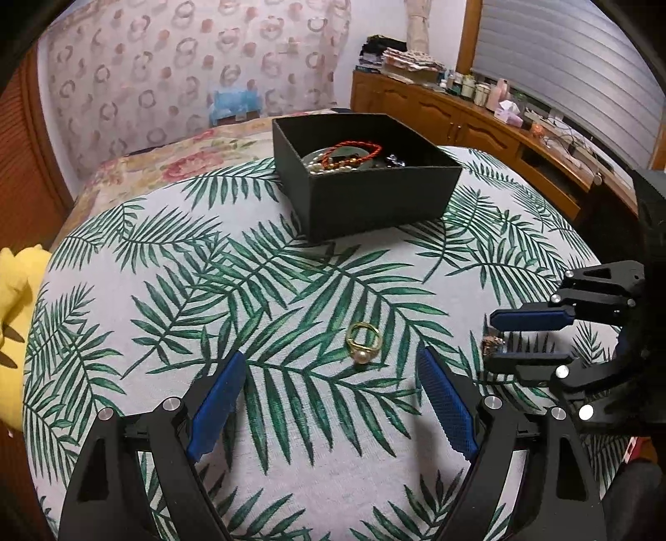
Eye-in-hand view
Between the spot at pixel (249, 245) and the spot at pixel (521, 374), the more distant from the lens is the spot at pixel (249, 245).
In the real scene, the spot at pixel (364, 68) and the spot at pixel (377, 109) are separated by 17.5 inches, point to point.
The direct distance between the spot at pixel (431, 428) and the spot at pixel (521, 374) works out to 2.3 inches.
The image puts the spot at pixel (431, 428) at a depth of 4.4 inches.
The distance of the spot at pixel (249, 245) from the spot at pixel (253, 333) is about 2.8 inches.
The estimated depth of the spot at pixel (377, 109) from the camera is 63.6 inches.
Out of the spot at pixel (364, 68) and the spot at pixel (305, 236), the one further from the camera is the spot at pixel (364, 68).
